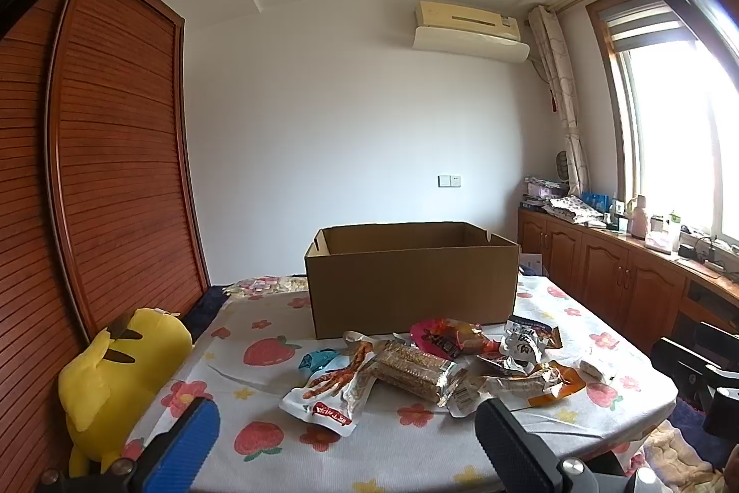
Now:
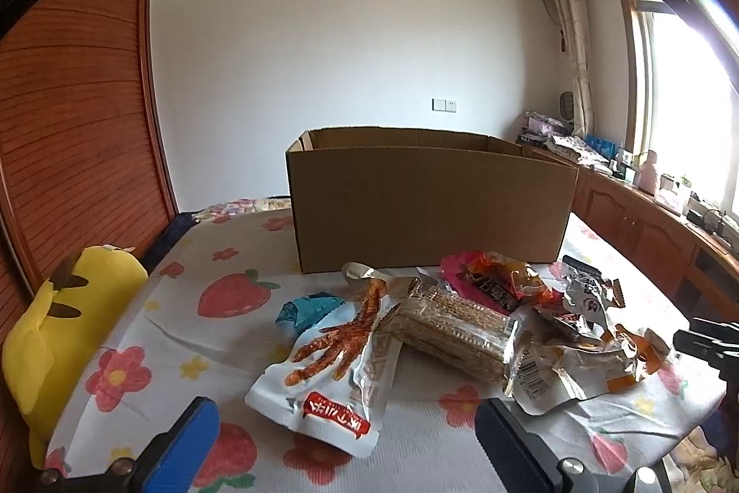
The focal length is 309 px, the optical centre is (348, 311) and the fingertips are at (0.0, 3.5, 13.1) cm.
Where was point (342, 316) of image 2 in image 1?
[341, 363]
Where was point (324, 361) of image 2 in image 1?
[326, 387]
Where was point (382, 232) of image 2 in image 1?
[371, 310]
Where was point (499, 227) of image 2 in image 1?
[460, 298]
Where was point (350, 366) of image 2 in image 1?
[341, 389]
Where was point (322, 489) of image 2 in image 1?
[321, 454]
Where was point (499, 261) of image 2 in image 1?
[451, 325]
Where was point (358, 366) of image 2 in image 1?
[346, 389]
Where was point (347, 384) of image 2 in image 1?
[339, 399]
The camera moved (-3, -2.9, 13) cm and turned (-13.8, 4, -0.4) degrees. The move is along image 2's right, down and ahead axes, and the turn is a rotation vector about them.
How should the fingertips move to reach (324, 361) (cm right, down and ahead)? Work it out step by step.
In image 1: (326, 387)
Lens distortion: small
Corrected for the turn = (326, 387) rotated by (13.8, -4, 0.4) degrees = (305, 311)
Disparity in y = 311 - 361 = -50 px
Pixels from centre = 311 - 311 = 0 px
Depth = (focal length * move down - pixels from centre * move ahead) / disparity = (309 * (-2.9) - 0 * 13) / (-50) = (-896.1 - 0) / (-50) = -896.1 / (-50) = 17.9 cm
Right of the camera = (x - centre x) * depth / focal length = (324 - 348) * 17.9 / 309 = -1.4 cm
Down from the camera = (y - centre y) * depth / focal length = (361 - 311) * 17.9 / 309 = 2.9 cm
Offset = (right, down, depth) - fingertips = (-1.4, 2.9, 17.9) - (0.0, 3.5, 13.1) = (-1.4, -0.6, 4.8) cm
Is that point where the fingertips would close? no
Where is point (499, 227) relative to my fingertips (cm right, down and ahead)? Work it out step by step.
In image 1: (460, 298)
Lens distortion: too large to triangulate
Depth ~ 28.1 cm
Right of the camera ~ 15.5 cm
Down from the camera ~ -8.6 cm
Offset = (right, down, depth) - fingertips = (15.5, -8.6, 28.1) - (0.0, 3.5, 13.1) = (15.5, -12.1, 15.0) cm
Is that point where the fingertips would close? no
